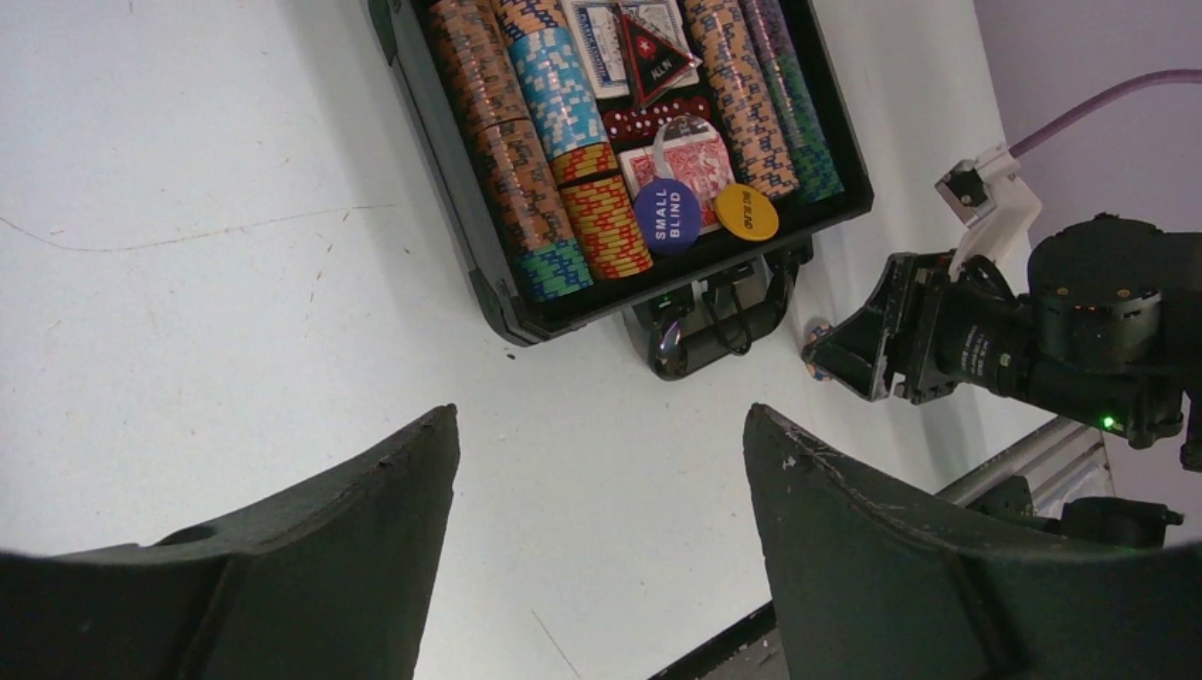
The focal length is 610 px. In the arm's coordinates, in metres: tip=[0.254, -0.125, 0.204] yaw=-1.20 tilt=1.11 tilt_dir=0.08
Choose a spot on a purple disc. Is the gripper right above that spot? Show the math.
Purple disc: at (665, 204)
Where the gripper would land: (410, 428)
Gap right in the image ≈ 0.140 m
Gap up in the image ≈ 0.139 m
Image right, in the arm's axes = (cos(yaw), sin(yaw)) = (cos(-1.20), sin(-1.20)) = (0.362, -0.932)
Image up, in the arm's axes = (-sin(yaw), cos(yaw)) = (0.932, 0.362)
Move = gap right × image right + gap up × image up = 0.140 × (0.362, -0.932) + 0.139 × (0.932, 0.362) = (0.180, -0.080) m
Goal = tip + move = (0.254, -0.125) + (0.180, -0.080) = (0.434, -0.205) m
Length of the move = √(0.180² + (-0.080)²) = 0.197 m
Lined up (within 0.02 m)? 0.197 ≥ 0.02, so no
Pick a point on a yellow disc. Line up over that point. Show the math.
Yellow disc: at (749, 218)
Where the gripper would land: (410, 428)
Gap right in the image ≈ 0.206 m
Gap up in the image ≈ 0.140 m
Image right, in the arm's axes = (cos(yaw), sin(yaw)) = (cos(-1.20), sin(-1.20)) = (0.362, -0.932)
Image up, in the arm's axes = (-sin(yaw), cos(yaw)) = (0.932, 0.362)
Move = gap right × image right + gap up × image up = 0.206 × (0.362, -0.932) + 0.140 × (0.932, 0.362) = (0.205, -0.141) m
Goal = tip + move = (0.254, -0.125) + (0.205, -0.141) = (0.459, -0.266) m
Length of the move = √(0.205² + (-0.141)²) = 0.249 m
Lined up already (within 0.02 m)? 0.249 ≥ 0.02, so no
